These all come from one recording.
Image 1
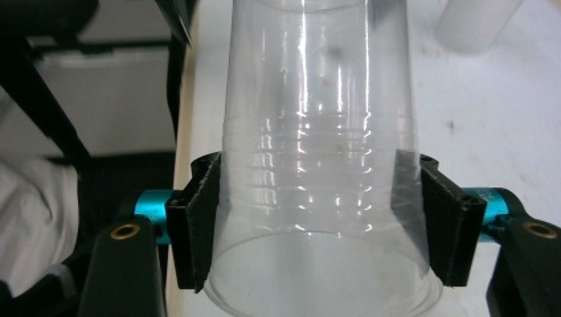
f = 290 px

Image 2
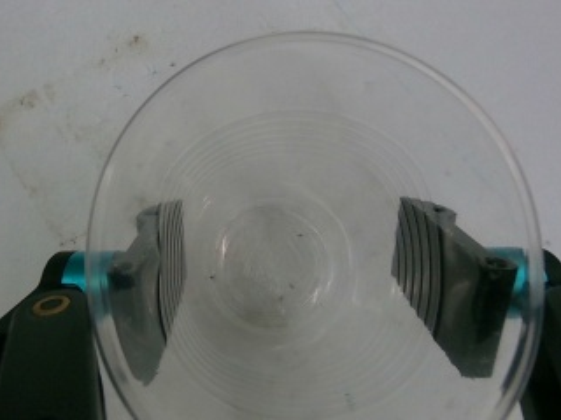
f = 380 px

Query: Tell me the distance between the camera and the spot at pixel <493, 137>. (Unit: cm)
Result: around 17 centimetres
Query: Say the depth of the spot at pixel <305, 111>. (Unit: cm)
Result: around 16 centimetres
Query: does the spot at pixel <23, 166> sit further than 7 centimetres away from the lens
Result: yes
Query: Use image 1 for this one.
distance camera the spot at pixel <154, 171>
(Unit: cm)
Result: around 41 centimetres
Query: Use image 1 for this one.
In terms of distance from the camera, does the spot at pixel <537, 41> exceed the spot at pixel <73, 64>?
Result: no
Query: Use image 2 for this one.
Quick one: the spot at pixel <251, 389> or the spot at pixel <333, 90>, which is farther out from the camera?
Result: the spot at pixel <333, 90>
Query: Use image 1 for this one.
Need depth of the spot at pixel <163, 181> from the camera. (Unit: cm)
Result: around 40 centimetres
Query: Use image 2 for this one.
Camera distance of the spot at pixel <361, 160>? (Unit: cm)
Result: around 16 centimetres
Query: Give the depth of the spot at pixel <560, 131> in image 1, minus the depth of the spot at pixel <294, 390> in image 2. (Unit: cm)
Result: 14 centimetres
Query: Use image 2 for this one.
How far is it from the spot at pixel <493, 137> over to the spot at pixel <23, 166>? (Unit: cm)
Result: around 20 centimetres
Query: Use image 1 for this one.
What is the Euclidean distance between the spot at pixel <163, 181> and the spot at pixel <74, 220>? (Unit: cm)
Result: around 11 centimetres
